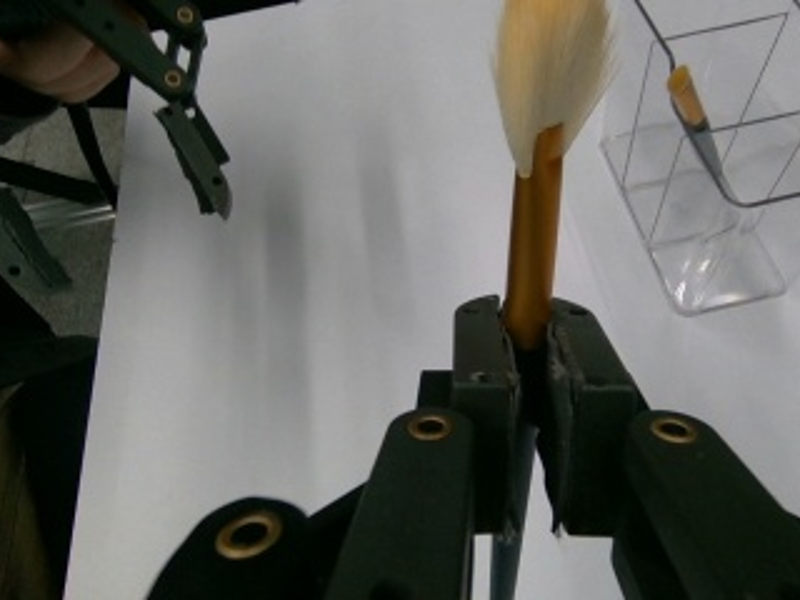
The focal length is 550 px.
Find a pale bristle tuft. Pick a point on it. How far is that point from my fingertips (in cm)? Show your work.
Where the fingertips would meet: at (507, 331), depth ≈ 11.2 cm
Pale bristle tuft: at (556, 36), depth ≈ 7.8 cm
Forward = object depth − fingertip depth = 7.8 − 11.2 = -3.4 cm
Right of the fingertips ≈ 0.4 cm
Down from the fingertips ≈ -4.4 cm
Total distance = √(forward² + right² + down²) = √((-3.4)² + 0.4² + (-4.4)²) = 5.6 cm
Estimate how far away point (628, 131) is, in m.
0.28
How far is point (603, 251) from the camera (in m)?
0.29
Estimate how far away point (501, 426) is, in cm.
7.8
